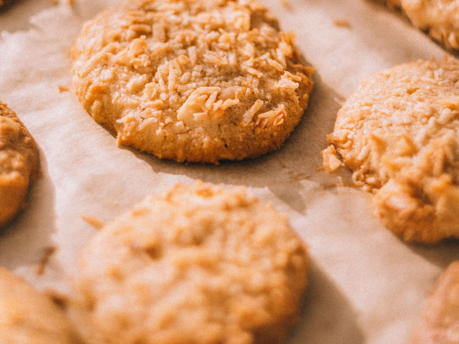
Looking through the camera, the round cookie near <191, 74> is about twenty-five centimetres away.
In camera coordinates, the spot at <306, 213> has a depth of twenty-four centimetres.
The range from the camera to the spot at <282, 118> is twenty-five centimetres.
